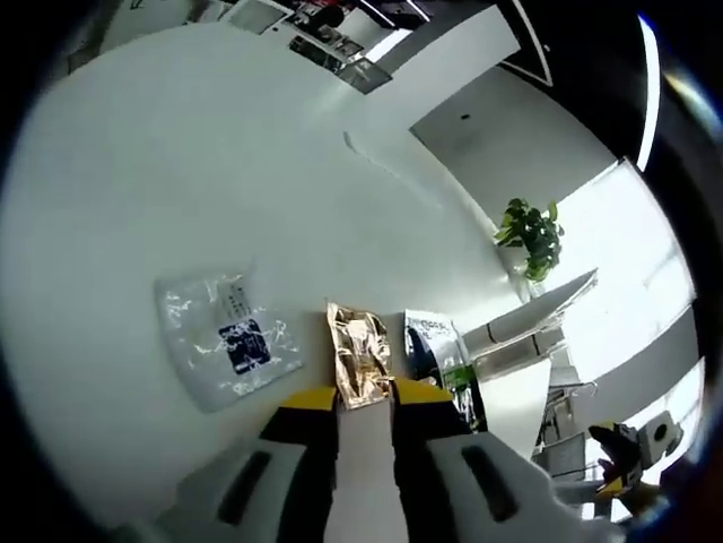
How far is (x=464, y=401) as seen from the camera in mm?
198

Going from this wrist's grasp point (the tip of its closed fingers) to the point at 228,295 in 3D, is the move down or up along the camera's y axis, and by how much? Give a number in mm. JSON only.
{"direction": "up", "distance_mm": 38}

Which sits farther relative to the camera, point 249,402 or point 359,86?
point 359,86

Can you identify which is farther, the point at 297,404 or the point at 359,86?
the point at 359,86

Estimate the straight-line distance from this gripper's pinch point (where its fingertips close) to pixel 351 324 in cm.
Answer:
2.9

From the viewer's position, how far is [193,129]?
12.9 centimetres

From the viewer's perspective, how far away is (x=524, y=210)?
824mm

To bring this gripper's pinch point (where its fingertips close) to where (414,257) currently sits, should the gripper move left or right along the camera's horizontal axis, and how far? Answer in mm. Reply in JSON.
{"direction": "right", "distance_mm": 58}

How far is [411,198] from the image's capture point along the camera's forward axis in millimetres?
382

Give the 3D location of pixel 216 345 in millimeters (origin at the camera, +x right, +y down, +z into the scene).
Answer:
(-69, 34, 90)

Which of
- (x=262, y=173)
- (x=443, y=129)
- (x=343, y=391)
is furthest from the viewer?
(x=443, y=129)

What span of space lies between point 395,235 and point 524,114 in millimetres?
3294

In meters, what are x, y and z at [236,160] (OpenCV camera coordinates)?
(-0.100, -0.087, 0.151)

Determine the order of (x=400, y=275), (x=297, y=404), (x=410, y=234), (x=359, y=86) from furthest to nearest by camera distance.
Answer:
(x=359, y=86) → (x=410, y=234) → (x=400, y=275) → (x=297, y=404)

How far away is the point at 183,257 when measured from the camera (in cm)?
9.6

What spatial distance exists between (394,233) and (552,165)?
282.9cm

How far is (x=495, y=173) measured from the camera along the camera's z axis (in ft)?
7.676

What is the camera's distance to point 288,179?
7.24 inches

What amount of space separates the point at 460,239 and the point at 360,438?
45.6cm

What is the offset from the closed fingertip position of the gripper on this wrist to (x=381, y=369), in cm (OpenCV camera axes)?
(1.2, 1.2, 2.0)

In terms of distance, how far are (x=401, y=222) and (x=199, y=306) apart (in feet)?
0.827

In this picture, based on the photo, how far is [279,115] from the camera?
228 millimetres

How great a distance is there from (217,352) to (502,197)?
285.3 cm

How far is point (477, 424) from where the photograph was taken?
19.3 cm

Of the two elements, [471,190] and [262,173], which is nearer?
[262,173]

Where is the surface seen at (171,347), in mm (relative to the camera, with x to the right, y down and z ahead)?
(-84, 33, 74)

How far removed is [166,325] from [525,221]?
107.5cm
